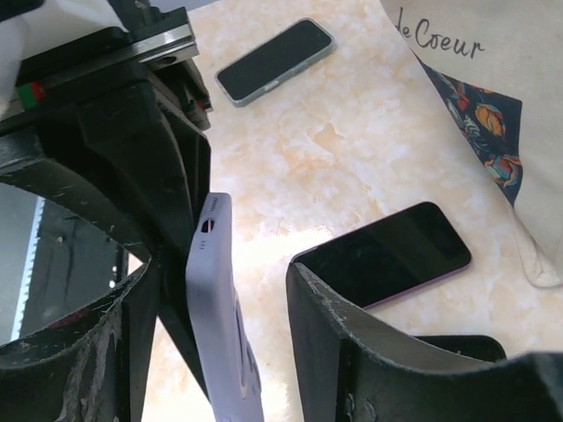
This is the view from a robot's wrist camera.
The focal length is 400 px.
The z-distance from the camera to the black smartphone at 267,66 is 20 inches.
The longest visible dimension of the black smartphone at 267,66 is 6 inches.
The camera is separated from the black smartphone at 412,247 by 14 inches.
